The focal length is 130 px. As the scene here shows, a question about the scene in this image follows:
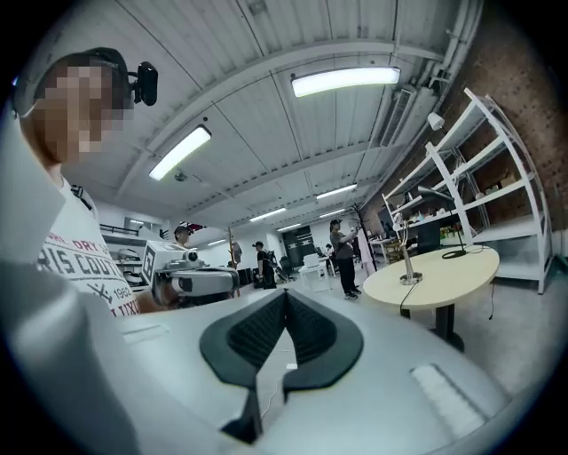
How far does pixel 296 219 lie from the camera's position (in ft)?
16.713

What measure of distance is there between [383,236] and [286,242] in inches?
147.32

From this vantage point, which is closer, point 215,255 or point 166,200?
point 166,200

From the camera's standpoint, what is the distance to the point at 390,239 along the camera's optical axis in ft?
11.783

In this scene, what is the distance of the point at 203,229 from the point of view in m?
5.160

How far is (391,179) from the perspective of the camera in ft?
10.343

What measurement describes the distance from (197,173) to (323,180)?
3.072 metres

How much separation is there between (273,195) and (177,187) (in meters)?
2.429

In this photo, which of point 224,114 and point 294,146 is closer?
point 224,114

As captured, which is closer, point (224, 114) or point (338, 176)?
point (224, 114)

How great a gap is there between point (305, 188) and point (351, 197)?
7.294ft

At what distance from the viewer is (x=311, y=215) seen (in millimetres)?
4986

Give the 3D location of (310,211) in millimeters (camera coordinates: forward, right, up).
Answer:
(4963, 891, 496)

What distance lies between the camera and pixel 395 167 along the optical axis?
2720 mm

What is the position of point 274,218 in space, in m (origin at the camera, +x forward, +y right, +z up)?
(5.038, -0.449, 0.230)

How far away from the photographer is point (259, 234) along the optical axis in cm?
534.8

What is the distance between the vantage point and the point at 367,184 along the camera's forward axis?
390.3cm

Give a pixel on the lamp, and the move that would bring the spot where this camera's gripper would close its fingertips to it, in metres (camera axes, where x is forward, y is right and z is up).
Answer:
(408, 260), offset (0.523, 0.749, -0.169)
